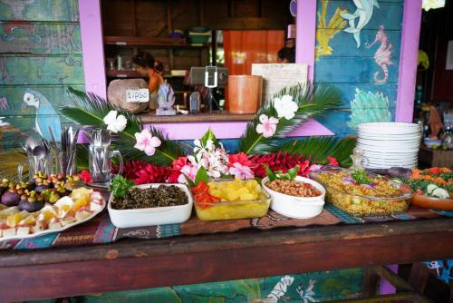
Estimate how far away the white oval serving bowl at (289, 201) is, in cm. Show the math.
Edge pixels: (264, 189), (325, 190)
Real size ≈ 23.2 cm
Size in pixels = √((325 − 264)² + (190 − 189)²) = 61 px
Focal length ≈ 350 px
Distance = focal length × real size ÷ size in pixels = 350 × 23.2 ÷ 61 = 133.1 cm
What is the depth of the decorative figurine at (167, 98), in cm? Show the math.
Edge pixels: (165, 80), (165, 115)
Real size ≈ 20.1 cm
Size in pixels = 115 − 80 = 35 px
Distance = focal length × real size ÷ size in pixels = 350 × 20.1 ÷ 35 = 201.0 cm
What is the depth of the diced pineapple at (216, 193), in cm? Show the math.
Edge pixels: (209, 191), (222, 194)
Real size ≈ 4.9 cm
Size in pixels = √((222 − 209)² + (194 − 191)²) = 13 px
Distance = focal length × real size ÷ size in pixels = 350 × 4.9 ÷ 13 = 131.9 cm
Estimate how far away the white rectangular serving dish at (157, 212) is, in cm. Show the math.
Edge pixels: (107, 208), (193, 201)
Real size ≈ 30.6 cm
Size in pixels = √((193 − 107)² + (208 − 201)²) = 86 px
Distance = focal length × real size ÷ size in pixels = 350 × 30.6 ÷ 86 = 124.5 cm
